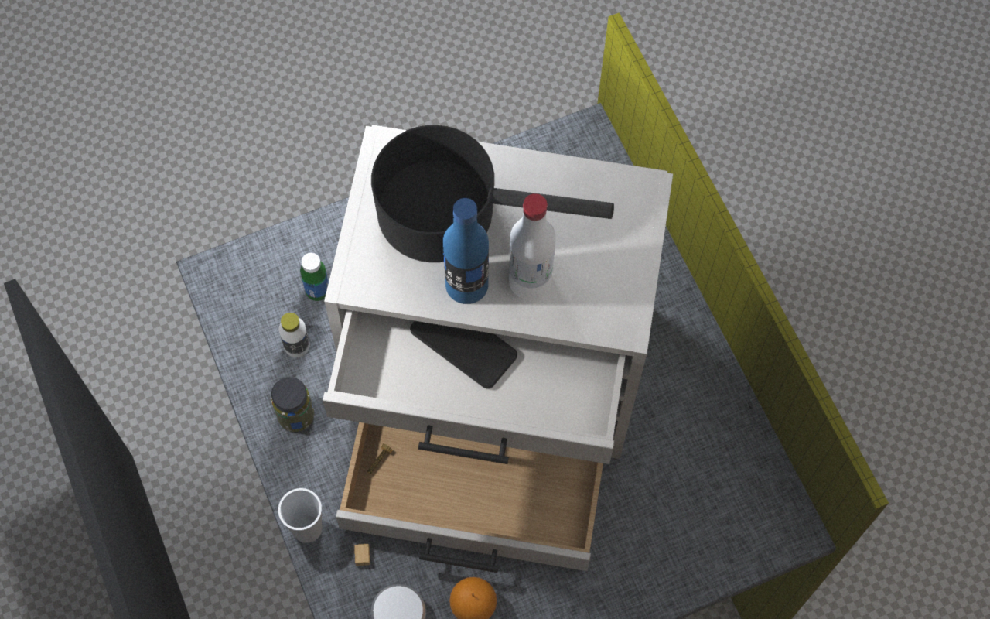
Given pixel (346, 193) and the pot at (439, 179), the farther one from the lens is pixel (346, 193).
Between the cup at (302, 514) and the bottle at (465, 254), the more distant from the lens is the cup.
The distance between the lens and the block at (362, 555) is 2.5 m.
The bottle at (465, 254) and the cup at (302, 514) sit about 0.7 m from each other.
Pixel (291, 388) has a depth from the camera of 2.5 m.
The range from the camera to pixel (508, 546) is 2.4 m.
The segment joining the pot at (439, 179) and the block at (362, 555) has a length of 0.6 m.
